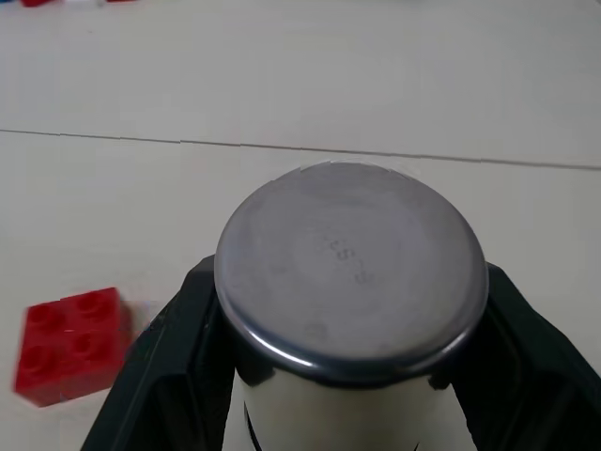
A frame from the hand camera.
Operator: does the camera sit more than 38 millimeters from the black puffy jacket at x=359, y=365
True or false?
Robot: I can't see the black puffy jacket here.
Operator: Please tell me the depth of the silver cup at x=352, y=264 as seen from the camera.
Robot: 62 millimeters
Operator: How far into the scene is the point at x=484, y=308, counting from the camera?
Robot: 62 millimeters
